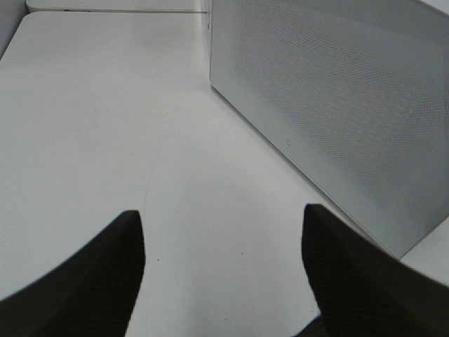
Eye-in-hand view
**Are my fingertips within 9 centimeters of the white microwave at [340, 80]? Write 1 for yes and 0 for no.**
0

